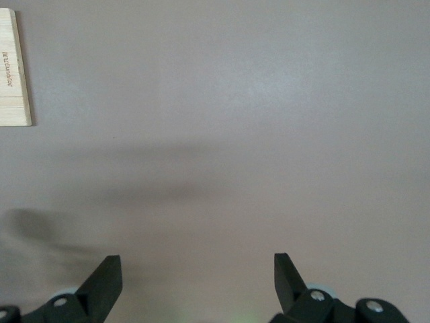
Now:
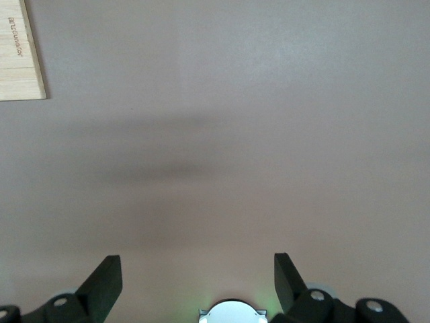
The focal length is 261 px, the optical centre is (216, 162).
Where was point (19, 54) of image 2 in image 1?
[9, 84]
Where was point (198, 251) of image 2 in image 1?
[174, 279]
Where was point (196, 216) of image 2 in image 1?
[172, 243]
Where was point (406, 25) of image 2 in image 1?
[361, 71]
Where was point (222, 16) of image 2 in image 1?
[200, 57]
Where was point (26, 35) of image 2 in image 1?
[18, 67]
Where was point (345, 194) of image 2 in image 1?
[316, 223]
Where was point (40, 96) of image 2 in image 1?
[26, 123]
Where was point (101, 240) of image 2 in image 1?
[76, 267]
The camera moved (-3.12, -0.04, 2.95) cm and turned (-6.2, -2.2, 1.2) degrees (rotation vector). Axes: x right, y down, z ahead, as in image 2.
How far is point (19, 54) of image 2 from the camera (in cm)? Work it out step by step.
In image 1: (9, 84)
Lens distortion: small
Without the rotation = (9, 84) rotated by (6.2, 2.2, -1.2) degrees = (16, 59)
Shift in y = 59 - 54 = 5 px, too small to triangulate
Estimated depth ~ 52.7 cm
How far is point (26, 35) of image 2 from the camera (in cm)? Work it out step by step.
In image 1: (18, 67)
Lens distortion: small
Without the rotation = (18, 67) rotated by (6.2, 2.2, -1.2) degrees = (23, 41)
Shift in y = 41 - 35 = 6 px, too small to triangulate
Estimated depth ~ 51.5 cm
